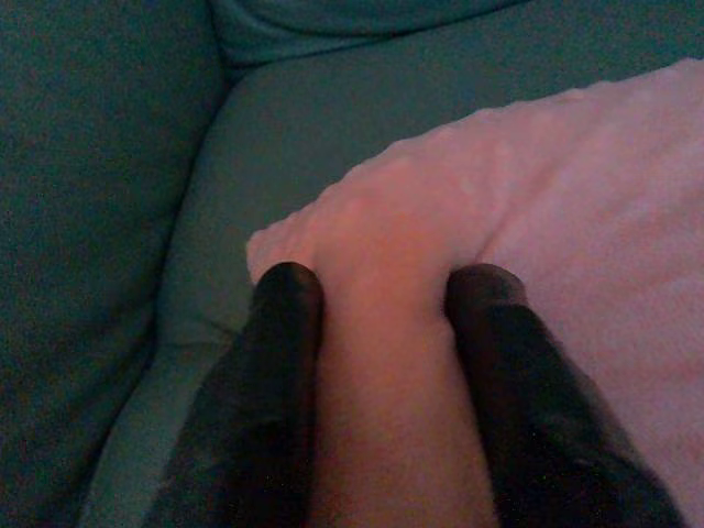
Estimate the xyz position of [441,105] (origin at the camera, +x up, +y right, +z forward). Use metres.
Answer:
(0.099, 0.053, 0.271)

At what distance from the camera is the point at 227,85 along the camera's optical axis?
35.1 cm

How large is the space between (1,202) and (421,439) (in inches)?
7.26

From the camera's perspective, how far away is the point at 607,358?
0.280 feet

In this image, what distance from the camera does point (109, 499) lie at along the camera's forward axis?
0.16m

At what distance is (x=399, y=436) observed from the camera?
0.220 ft

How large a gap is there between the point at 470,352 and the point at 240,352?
38mm

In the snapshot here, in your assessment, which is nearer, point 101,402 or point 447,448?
point 447,448

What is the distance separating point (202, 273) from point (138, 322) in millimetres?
39

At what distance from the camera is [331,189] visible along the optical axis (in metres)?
0.12

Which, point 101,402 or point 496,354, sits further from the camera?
point 101,402

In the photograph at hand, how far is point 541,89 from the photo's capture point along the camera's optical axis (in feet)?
0.84

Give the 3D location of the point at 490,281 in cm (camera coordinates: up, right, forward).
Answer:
(-0.3, 2.6, 8.5)

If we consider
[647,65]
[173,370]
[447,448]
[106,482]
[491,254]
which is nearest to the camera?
[447,448]

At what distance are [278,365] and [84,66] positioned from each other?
0.23 metres

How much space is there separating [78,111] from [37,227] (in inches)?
2.60

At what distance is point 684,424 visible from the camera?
2.86 inches

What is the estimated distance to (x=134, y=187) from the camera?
9.09 inches

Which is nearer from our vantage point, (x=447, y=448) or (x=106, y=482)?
(x=447, y=448)

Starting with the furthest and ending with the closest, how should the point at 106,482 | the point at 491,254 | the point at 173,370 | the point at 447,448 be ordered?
the point at 173,370 → the point at 106,482 → the point at 491,254 → the point at 447,448

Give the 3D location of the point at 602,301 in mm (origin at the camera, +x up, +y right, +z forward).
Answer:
(-7, 53, 95)

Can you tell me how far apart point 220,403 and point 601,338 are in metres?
0.07

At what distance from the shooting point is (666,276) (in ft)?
0.31
